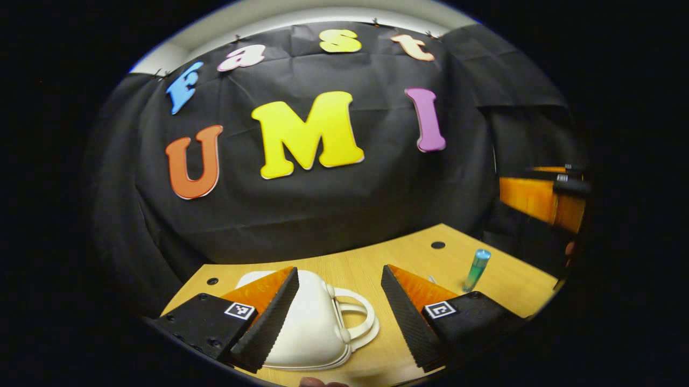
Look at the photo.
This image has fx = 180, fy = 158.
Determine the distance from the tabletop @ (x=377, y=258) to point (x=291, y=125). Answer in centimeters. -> Roughly 55.9 cm.
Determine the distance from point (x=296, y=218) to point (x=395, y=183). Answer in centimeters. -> Roughly 37.0 cm.
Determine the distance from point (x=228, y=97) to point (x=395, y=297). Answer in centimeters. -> Roughly 75.1 cm.
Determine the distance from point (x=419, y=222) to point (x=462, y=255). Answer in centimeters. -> Roughly 26.0 cm.
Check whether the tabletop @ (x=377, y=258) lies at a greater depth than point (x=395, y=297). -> Yes.
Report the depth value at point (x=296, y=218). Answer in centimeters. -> Roughly 54.1 cm.
